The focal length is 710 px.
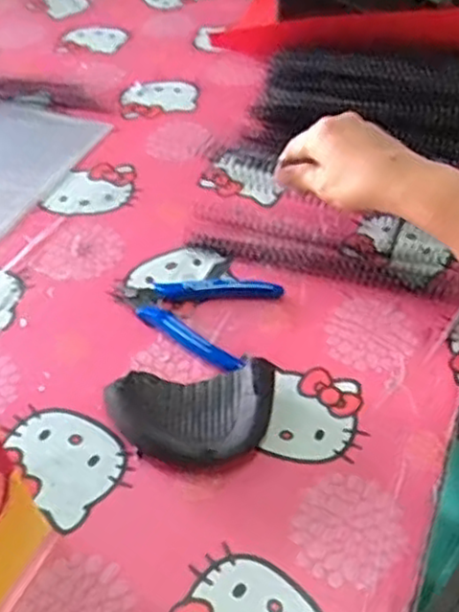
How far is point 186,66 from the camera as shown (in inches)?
30.85

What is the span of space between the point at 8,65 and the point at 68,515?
584 millimetres

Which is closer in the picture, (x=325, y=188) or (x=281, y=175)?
(x=325, y=188)

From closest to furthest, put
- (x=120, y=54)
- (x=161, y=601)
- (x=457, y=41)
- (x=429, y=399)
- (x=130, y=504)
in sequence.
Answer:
(x=161, y=601), (x=130, y=504), (x=429, y=399), (x=457, y=41), (x=120, y=54)

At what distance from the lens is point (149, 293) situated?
20.64 inches

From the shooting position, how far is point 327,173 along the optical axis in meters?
0.484

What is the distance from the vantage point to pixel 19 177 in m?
0.640

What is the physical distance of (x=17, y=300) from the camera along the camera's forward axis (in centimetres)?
52.8

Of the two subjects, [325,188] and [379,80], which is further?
[379,80]

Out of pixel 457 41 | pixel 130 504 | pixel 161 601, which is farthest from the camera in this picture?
pixel 457 41

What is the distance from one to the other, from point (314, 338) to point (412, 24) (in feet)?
1.260

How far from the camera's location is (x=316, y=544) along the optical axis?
1.276 ft

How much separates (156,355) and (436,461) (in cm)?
19.5

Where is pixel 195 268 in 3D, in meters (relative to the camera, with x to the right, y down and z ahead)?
(-0.027, -0.029, 0.551)

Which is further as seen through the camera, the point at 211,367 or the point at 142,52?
the point at 142,52

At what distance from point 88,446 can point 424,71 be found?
471 mm

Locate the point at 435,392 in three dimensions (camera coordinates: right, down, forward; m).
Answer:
(0.135, 0.056, 0.462)

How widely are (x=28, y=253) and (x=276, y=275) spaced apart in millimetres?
200

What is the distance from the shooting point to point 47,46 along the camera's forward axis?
837 mm

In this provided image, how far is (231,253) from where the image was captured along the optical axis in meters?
0.554

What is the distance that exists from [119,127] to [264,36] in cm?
20.9

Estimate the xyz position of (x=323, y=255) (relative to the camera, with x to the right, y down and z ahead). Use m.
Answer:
(0.073, -0.039, 0.549)

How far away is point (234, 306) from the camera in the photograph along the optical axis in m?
0.515
